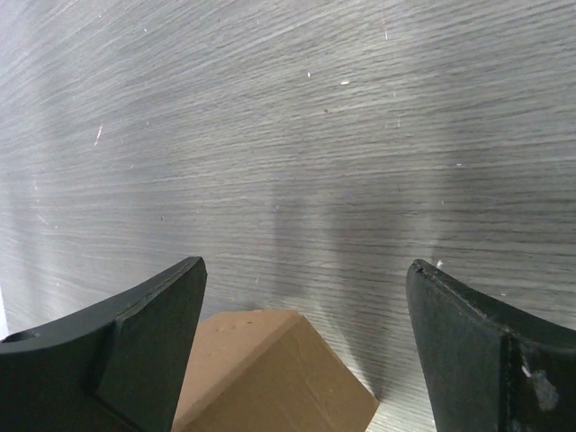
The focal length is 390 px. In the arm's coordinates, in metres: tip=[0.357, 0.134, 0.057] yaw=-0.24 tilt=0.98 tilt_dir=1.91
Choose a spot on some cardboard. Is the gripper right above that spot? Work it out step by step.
Cardboard: at (268, 382)
Going straight down, the gripper lands at: (363, 251)
Error right in the picture ≈ -0.013 m
Error up in the picture ≈ -0.047 m
Picture right, in the arm's axes = (cos(yaw), sin(yaw)) = (cos(-0.24), sin(-0.24)) = (0.971, -0.238)
Picture up, in the arm's axes = (-sin(yaw), cos(yaw)) = (0.238, 0.971)
Move = error right · picture right + error up · picture up = -0.013 · (0.971, -0.238) + (-0.047) · (0.238, 0.971) = (-0.024, -0.043) m
New position = tip + move = (0.357, 0.134) + (-0.024, -0.043) = (0.333, 0.091) m
Length of the move = √((-0.024)² + (-0.043)²) = 0.049 m
Lined up (within 0.02 m)? 0.049 ≥ 0.02, so no
